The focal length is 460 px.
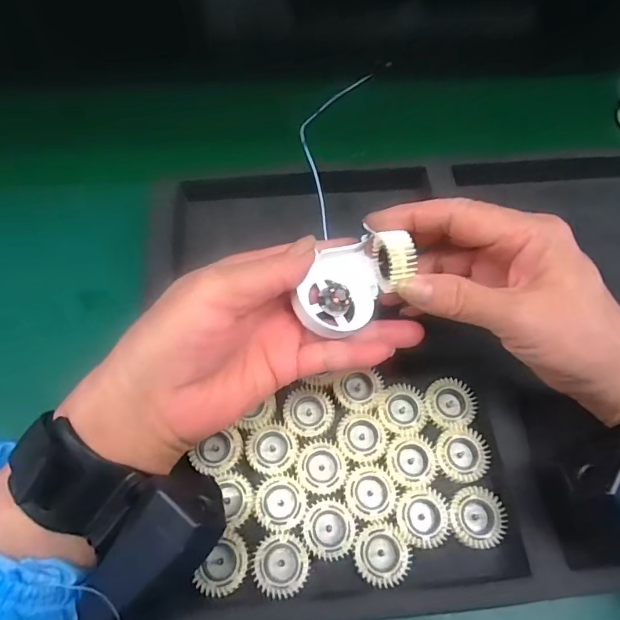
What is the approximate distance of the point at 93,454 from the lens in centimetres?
19.2

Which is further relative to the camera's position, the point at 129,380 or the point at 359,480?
the point at 359,480

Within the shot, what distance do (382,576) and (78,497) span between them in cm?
16.2

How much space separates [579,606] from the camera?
283 millimetres

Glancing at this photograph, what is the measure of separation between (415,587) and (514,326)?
159 mm

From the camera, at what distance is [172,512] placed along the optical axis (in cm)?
18.0

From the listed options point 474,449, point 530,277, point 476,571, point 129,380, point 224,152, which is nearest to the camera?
point 129,380

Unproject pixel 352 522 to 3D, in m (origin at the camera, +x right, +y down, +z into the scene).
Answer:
(0.024, 0.120, 0.262)

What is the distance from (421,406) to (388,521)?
0.072 meters

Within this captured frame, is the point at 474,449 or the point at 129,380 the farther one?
the point at 474,449

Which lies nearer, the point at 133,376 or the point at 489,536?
the point at 133,376

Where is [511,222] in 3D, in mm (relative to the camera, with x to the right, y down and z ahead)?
(96, -42, 222)

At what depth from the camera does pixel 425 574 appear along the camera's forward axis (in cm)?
26.1

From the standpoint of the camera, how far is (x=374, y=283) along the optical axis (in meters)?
0.260

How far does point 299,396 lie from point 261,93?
418 millimetres

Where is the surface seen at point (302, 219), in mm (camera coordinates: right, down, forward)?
(-6, -73, 373)

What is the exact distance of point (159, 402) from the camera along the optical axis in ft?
0.659

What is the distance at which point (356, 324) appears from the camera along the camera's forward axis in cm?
25.0

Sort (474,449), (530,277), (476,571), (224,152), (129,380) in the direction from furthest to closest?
(224,152), (474,449), (476,571), (530,277), (129,380)

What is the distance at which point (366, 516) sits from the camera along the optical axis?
0.264 metres

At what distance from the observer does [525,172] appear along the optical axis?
1.409 ft

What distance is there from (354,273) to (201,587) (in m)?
0.186

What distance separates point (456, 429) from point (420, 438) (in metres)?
0.024
